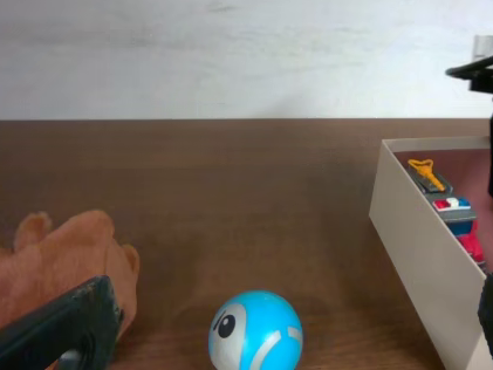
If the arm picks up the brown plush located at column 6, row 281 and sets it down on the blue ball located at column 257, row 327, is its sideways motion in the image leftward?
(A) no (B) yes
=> A
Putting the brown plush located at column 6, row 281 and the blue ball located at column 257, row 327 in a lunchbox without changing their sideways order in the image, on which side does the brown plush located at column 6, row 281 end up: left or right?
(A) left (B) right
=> A
